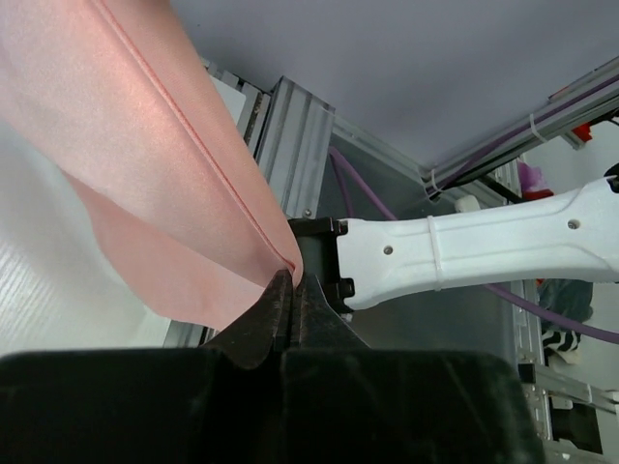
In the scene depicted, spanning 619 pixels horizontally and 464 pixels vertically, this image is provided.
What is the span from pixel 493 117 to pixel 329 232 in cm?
36.4

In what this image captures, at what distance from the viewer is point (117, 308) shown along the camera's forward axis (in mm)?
328

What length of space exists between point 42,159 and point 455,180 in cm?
52.9

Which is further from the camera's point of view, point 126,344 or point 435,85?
point 435,85

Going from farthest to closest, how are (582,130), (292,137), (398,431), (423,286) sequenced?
(582,130) → (292,137) → (423,286) → (398,431)

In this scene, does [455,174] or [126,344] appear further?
[455,174]

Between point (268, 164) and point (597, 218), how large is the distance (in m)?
0.338

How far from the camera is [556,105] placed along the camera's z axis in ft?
1.530

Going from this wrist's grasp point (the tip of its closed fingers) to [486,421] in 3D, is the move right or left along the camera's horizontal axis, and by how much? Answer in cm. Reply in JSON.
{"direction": "right", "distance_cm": 2.0}

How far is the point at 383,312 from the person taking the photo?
0.492 meters

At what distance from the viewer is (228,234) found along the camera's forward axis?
154 millimetres

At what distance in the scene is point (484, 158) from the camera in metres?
0.545

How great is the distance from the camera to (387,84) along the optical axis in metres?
0.498

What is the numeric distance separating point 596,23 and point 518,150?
0.541 ft

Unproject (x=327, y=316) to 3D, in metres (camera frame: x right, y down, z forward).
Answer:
(0.004, 0.020, 0.096)

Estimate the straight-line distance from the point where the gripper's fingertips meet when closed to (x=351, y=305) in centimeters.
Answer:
13.5

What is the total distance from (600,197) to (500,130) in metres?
0.322

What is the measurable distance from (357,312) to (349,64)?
1.035ft

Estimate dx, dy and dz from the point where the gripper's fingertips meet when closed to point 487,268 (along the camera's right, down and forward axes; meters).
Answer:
(0.124, 0.004, 0.103)

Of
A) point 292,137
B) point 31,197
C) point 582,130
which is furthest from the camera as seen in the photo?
point 582,130

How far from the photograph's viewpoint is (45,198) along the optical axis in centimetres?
32.3

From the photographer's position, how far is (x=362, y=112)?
55.0 centimetres

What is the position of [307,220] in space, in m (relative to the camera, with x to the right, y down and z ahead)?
(-0.004, -0.013, 0.290)

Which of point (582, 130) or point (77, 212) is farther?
point (582, 130)

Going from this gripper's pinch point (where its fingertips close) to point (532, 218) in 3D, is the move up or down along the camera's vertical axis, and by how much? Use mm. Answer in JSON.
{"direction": "up", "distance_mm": 29}

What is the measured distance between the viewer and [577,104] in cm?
44.6

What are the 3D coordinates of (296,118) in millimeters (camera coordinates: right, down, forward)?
(-21, -161, 512)
